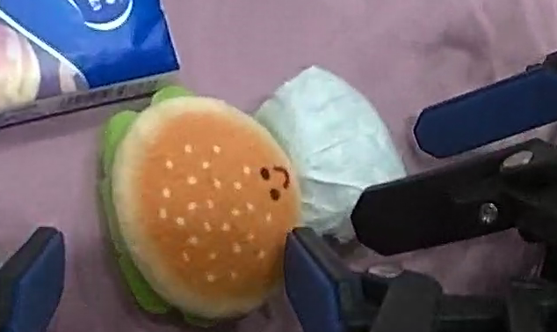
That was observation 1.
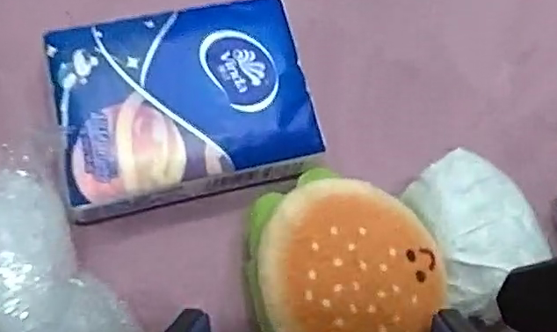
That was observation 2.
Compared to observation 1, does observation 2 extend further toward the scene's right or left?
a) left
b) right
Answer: a) left
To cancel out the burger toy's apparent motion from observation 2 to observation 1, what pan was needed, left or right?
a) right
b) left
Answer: b) left
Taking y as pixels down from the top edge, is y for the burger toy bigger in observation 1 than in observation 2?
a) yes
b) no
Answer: b) no
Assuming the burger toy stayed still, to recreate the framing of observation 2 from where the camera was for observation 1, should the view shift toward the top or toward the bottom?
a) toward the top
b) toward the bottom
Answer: a) toward the top
